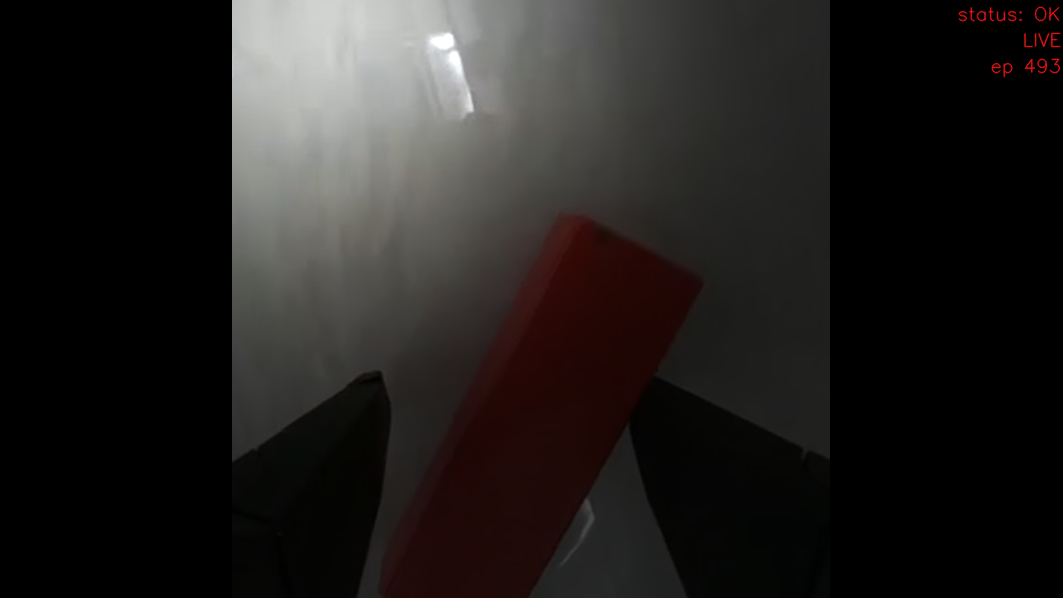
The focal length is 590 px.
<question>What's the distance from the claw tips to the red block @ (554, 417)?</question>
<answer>Approximately 0.01 meters.</answer>
